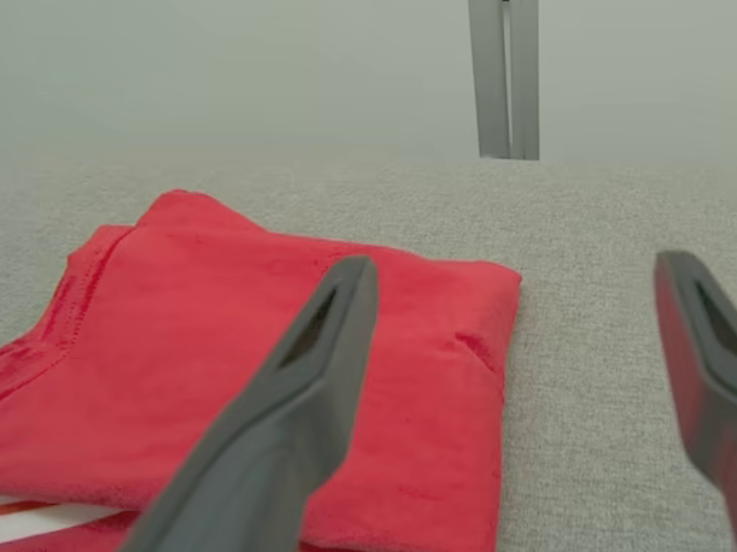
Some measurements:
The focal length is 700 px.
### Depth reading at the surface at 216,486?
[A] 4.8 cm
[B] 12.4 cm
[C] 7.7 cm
[C]

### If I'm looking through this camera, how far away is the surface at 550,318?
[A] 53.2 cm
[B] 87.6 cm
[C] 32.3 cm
[C]

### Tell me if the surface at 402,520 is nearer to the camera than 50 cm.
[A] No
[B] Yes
[B]

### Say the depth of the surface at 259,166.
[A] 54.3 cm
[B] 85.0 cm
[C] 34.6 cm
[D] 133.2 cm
[A]

